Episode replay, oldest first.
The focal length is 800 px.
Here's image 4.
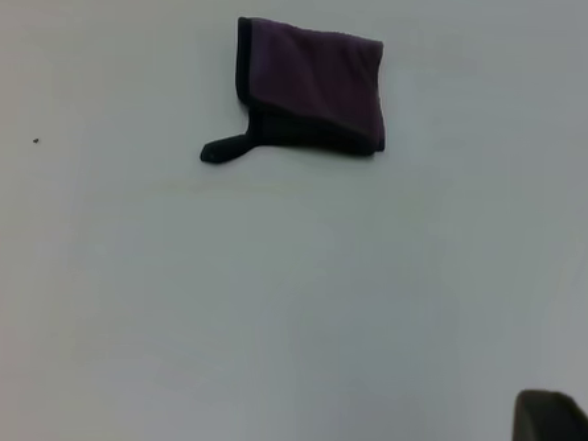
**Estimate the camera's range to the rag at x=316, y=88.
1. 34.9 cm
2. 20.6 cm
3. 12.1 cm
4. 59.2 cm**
4. 59.2 cm

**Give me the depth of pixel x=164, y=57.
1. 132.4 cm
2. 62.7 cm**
2. 62.7 cm

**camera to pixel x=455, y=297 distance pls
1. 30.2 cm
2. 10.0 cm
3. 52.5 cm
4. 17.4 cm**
3. 52.5 cm

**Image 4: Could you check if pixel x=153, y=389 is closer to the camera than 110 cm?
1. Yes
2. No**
1. Yes

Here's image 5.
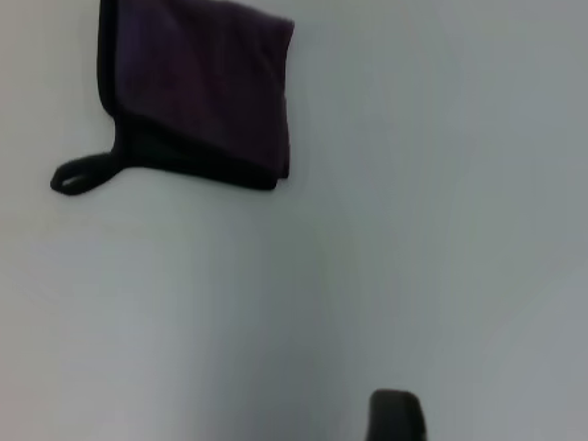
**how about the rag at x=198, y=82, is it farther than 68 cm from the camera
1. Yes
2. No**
2. No

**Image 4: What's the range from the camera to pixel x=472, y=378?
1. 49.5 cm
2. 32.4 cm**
1. 49.5 cm

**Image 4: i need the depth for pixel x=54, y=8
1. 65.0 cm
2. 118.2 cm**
1. 65.0 cm

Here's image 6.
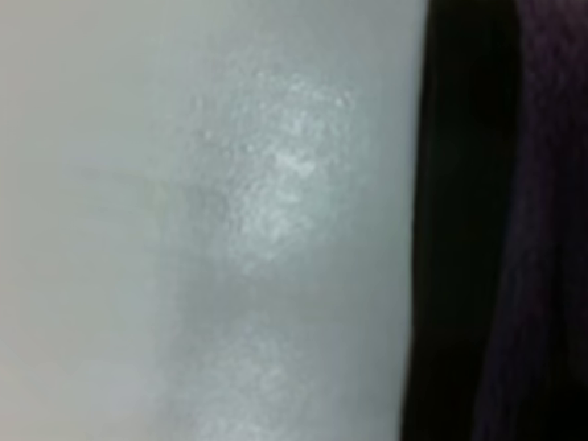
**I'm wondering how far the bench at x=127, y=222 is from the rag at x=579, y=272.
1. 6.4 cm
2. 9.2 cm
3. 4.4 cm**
1. 6.4 cm

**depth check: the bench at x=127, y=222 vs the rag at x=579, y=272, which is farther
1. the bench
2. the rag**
1. the bench

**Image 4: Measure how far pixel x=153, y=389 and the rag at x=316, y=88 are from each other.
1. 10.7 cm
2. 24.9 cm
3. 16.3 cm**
2. 24.9 cm

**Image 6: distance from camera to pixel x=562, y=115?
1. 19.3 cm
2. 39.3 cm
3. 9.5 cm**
3. 9.5 cm

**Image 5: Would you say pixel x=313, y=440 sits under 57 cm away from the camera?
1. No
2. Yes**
2. Yes

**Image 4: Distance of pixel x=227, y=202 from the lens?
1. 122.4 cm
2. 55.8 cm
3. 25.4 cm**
2. 55.8 cm

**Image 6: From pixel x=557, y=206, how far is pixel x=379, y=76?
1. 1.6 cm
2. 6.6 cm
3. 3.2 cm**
3. 3.2 cm

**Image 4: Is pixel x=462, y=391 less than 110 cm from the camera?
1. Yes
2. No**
1. Yes

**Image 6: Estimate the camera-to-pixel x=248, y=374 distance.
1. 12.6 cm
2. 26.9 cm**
1. 12.6 cm

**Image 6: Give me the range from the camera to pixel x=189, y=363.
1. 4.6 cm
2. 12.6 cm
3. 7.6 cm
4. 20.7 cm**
2. 12.6 cm

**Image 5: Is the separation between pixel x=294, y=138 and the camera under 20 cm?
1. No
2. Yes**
1. No

